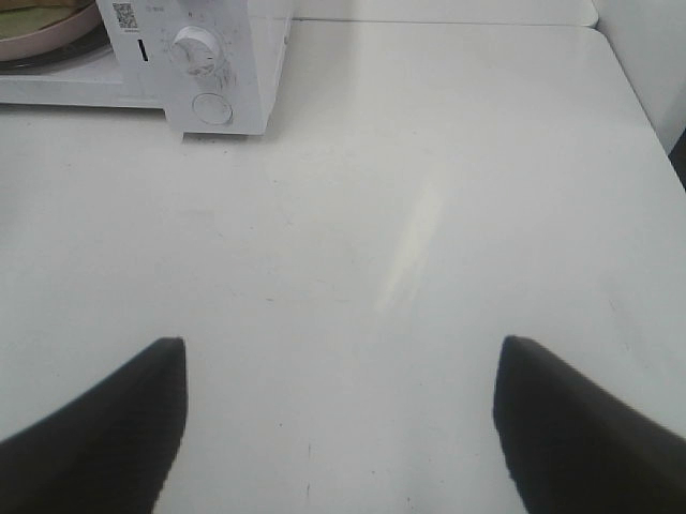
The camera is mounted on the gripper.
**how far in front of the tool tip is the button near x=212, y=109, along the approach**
~40.5 centimeters.

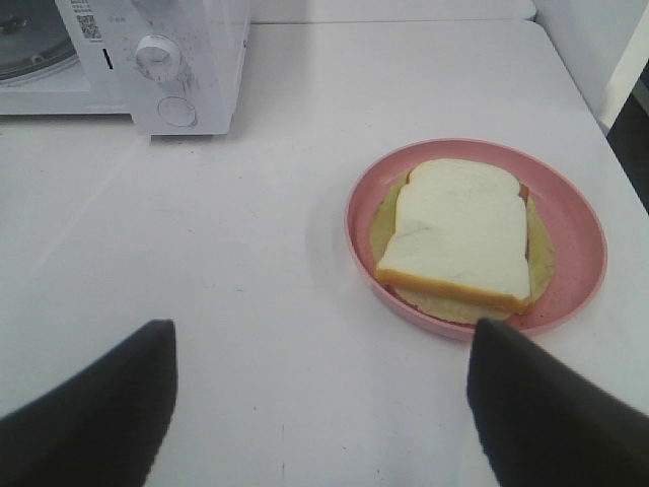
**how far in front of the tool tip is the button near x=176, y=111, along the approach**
~40.3 centimeters.

